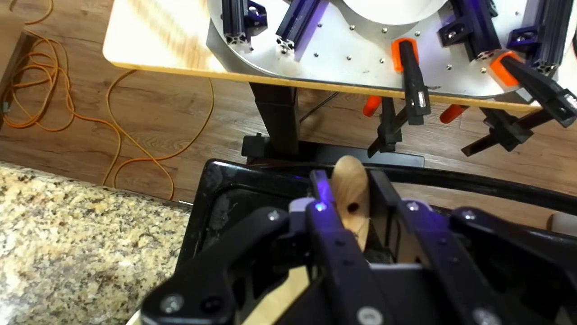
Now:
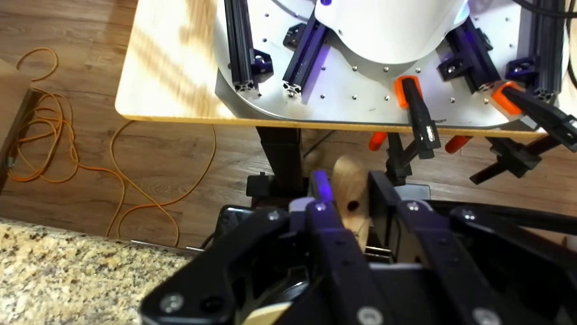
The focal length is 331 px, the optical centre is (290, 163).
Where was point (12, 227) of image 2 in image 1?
[1, 168]
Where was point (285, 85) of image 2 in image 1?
[278, 41]
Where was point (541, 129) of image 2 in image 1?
[535, 102]
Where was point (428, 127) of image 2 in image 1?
[420, 93]
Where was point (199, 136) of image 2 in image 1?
[197, 93]
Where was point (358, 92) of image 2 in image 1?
[353, 53]
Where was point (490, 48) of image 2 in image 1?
[495, 14]
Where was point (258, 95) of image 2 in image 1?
[250, 50]
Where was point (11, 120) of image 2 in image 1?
[5, 64]
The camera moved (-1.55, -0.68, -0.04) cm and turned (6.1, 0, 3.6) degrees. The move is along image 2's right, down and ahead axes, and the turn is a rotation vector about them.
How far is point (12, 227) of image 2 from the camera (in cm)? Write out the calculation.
In image 1: (1, 168)
Lens distortion: small
Without the rotation = (1, 168) rotated by (-6.1, 0, -3.6) degrees = (0, 222)
Disparity in x = 0 − 12 = -12 px
Pixels from centre = 0 − 290 = -290 px
Depth = (focal length × move right − pixels from centre × move ahead) ÷ disparity = (331 × (-1.55) − (-290) × (-0.04)) ÷ (-12) = (-513.05 − 11.6) ÷ (-12) = -524.65 ÷ (-12) = 43.7 cm
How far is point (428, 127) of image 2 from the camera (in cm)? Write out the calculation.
In image 1: (420, 93)
Lens distortion: small
Without the rotation = (420, 93) rotated by (-6.1, 0, -3.6) degrees = (414, 121)
Disparity in x = 414 − 428 = -14 px
Pixels from centre = 414 − 290 = 124 px
Depth = (focal length × move right − pixels from centre × move ahead) ÷ disparity = (331 × (-1.55) − 124 × (-0.04)) ÷ (-14) = (-513.05 − (-4.96)) ÷ (-14) = -508.09 ÷ (-14) = 36.3 cm
